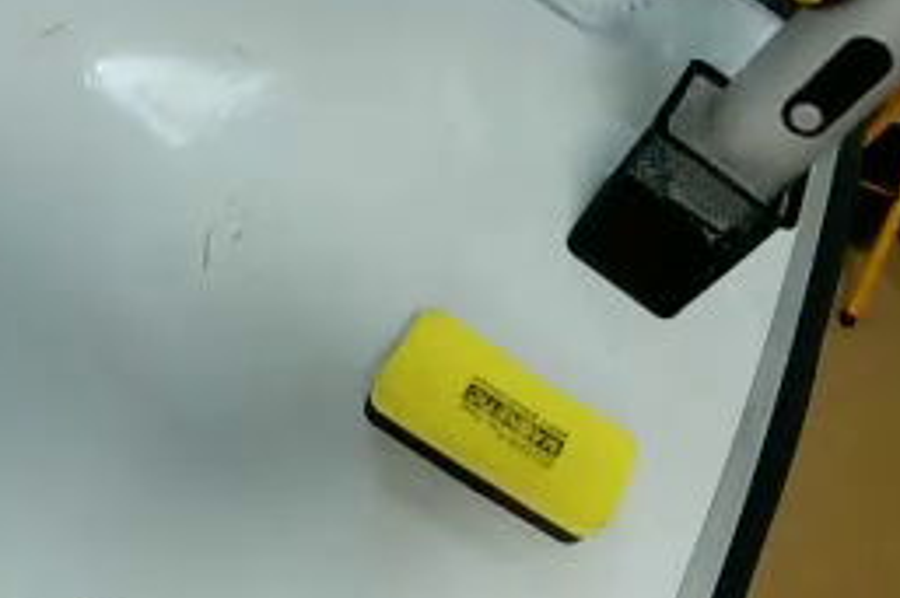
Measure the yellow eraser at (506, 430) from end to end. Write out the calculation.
Actual span ~ 11.1 cm
Edge pixels: (394, 357), (617, 502)
Span in the image = sqrt((617 - 394)**2 + (502 - 357)**2) = 266 px
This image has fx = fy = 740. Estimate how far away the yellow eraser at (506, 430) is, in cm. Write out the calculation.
Depth = focal length * actual span / span in the image = 740 * 11.1 / 266 = 30.9 cm
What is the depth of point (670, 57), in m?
0.52
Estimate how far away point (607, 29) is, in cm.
50.9
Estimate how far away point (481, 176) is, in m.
0.39
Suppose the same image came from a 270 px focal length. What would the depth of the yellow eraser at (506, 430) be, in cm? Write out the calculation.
Depth = focal length * actual span / span in the image = 270 * 11.1 / 266 = 11.3 cm
